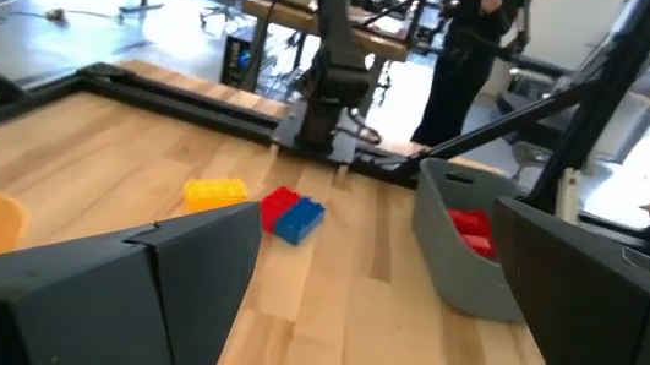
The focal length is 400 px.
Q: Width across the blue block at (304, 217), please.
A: 3.4 cm
